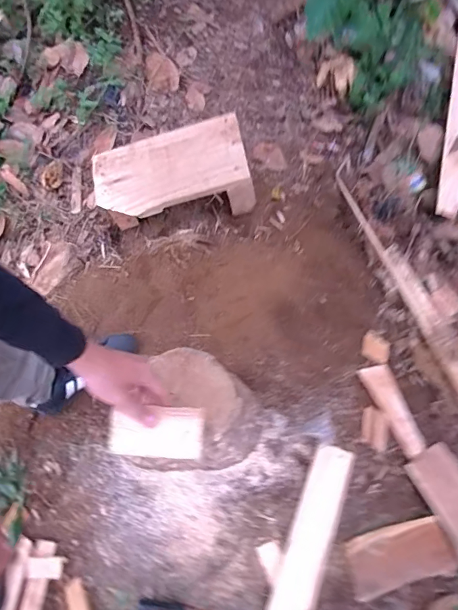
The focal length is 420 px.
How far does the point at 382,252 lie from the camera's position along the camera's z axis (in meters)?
1.081

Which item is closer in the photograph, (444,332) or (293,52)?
(444,332)

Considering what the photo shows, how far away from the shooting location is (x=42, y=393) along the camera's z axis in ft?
2.906

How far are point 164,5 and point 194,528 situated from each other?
1.445 m

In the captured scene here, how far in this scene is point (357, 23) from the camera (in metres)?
1.267

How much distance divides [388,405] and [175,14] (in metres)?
1.289

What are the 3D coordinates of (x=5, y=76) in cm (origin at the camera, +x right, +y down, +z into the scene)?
(-75.1, -76.9, 140.0)

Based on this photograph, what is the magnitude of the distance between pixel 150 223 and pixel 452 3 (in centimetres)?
123.8

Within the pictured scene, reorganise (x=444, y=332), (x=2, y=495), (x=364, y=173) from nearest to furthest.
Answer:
1. (x=2, y=495)
2. (x=444, y=332)
3. (x=364, y=173)

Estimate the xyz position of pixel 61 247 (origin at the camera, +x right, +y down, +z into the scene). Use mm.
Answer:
(-466, -160, 1156)

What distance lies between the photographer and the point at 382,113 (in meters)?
1.204

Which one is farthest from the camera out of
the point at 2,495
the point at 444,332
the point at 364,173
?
the point at 364,173

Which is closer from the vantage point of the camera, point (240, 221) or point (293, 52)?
point (240, 221)

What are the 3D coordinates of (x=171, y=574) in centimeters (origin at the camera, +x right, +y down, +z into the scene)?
(-9.8, 46.3, 71.4)

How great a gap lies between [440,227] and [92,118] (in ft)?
3.539

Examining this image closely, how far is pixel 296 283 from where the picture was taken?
0.959 meters

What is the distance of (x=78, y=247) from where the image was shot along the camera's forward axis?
114.0 cm

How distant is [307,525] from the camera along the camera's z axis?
71.1 cm

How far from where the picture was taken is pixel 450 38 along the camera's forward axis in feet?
4.190

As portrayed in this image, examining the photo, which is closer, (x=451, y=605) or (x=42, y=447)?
(x=451, y=605)

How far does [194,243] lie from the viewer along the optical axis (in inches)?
40.56

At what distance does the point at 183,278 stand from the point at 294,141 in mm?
499

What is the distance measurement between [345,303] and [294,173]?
383mm
